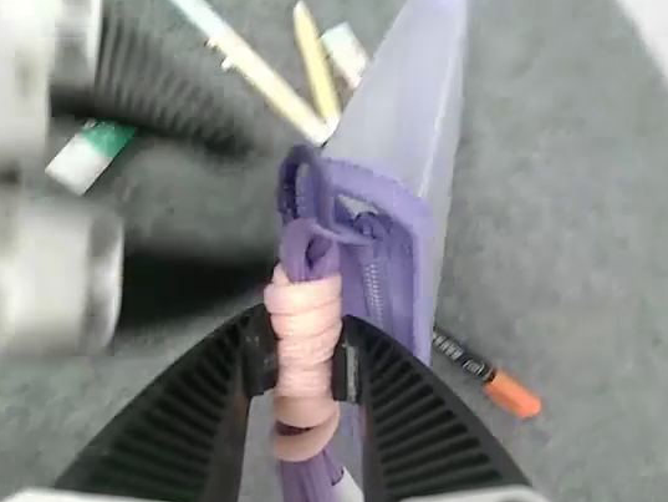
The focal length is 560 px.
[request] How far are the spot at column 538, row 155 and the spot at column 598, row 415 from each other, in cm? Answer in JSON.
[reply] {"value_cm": 18.1}
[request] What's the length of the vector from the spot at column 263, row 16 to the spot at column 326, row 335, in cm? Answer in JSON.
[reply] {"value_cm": 25.5}
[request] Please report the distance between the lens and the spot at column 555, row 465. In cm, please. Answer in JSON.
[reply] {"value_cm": 36.5}
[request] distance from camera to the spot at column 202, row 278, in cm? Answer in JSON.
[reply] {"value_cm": 13.0}
